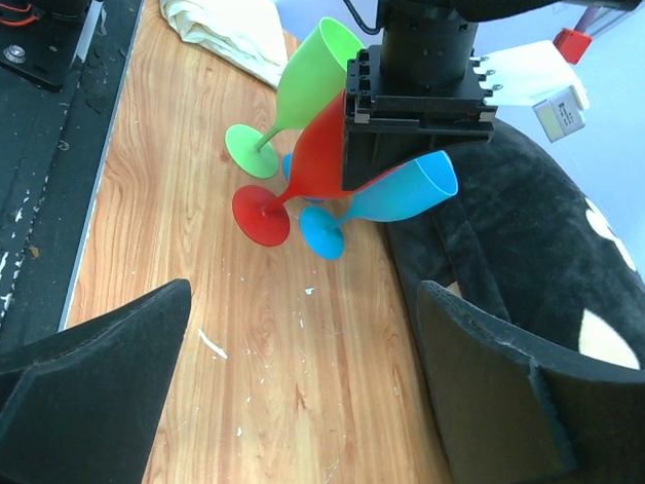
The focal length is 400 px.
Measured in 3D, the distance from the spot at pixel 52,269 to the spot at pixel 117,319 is 23 centimetres.
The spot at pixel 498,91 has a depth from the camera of 25 centimetres.
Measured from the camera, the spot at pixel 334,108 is 32 centimetres away.
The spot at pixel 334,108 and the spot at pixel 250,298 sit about 19 centimetres from each other.
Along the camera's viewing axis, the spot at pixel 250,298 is 38 centimetres out.
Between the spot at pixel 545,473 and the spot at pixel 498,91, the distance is 24 centimetres.
